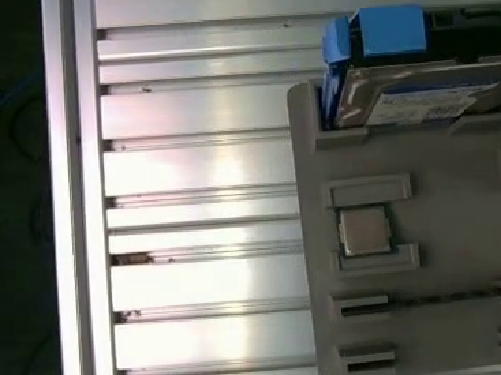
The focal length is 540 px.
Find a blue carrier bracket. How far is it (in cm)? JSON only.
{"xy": [384, 30], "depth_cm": 22.2}
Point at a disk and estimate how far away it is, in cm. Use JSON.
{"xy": [432, 102], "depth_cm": 29.7}
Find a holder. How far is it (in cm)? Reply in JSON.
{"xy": [445, 274], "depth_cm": 37.0}
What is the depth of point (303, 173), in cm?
37.1
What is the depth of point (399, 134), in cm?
37.3
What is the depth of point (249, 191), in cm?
37.9
